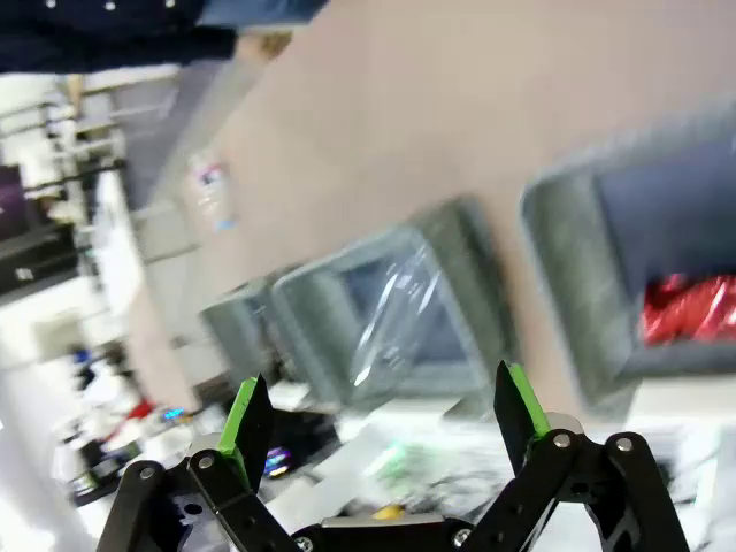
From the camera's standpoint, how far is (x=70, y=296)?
4.74 meters

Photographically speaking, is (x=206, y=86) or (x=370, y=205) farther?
(x=206, y=86)

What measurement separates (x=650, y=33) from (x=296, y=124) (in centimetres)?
49.6

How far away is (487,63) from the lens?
367mm

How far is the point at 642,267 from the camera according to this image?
32.1 cm

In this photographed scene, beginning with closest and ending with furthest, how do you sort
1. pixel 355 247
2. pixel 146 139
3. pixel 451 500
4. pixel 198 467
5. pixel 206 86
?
pixel 198 467, pixel 355 247, pixel 451 500, pixel 206 86, pixel 146 139

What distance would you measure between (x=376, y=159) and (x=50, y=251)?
5.76m

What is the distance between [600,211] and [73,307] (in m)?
6.16

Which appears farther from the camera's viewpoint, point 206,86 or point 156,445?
point 206,86

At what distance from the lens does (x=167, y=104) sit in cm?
293.1

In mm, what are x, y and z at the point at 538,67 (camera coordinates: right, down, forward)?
(158, -200, 331)

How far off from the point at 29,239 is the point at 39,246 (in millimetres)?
183

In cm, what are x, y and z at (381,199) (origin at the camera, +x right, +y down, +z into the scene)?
(1.7, -10.8, 53.4)

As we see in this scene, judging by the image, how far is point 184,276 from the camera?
2.84 m

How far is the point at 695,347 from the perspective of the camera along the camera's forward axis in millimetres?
295

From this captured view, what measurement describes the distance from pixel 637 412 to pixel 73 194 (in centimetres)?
536.2

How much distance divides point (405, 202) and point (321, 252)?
7.95 inches

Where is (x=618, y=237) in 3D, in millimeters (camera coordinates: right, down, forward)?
(224, -41, 329)

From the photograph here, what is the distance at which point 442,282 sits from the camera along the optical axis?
0.38 metres

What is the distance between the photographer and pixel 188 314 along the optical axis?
2897 mm

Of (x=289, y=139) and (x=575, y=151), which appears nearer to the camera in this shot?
(x=575, y=151)

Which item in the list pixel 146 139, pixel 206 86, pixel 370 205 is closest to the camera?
pixel 370 205

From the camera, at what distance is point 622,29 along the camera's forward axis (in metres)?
0.26
